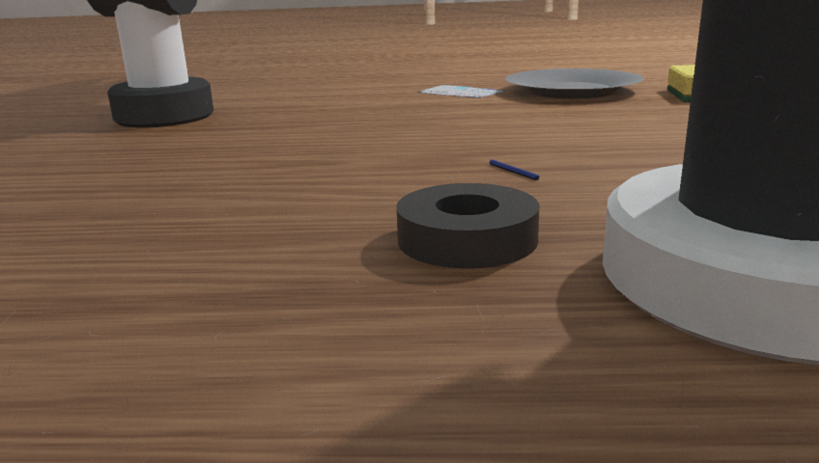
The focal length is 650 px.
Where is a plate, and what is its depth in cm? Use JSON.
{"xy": [574, 81], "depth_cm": 76.2}
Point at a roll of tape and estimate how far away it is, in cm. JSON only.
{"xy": [467, 233], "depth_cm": 29.6}
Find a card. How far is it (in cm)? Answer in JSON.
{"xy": [461, 92], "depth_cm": 74.2}
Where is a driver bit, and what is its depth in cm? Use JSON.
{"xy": [515, 170], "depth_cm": 43.9}
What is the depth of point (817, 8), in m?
0.206
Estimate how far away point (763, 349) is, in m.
0.222
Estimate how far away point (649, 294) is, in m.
0.248
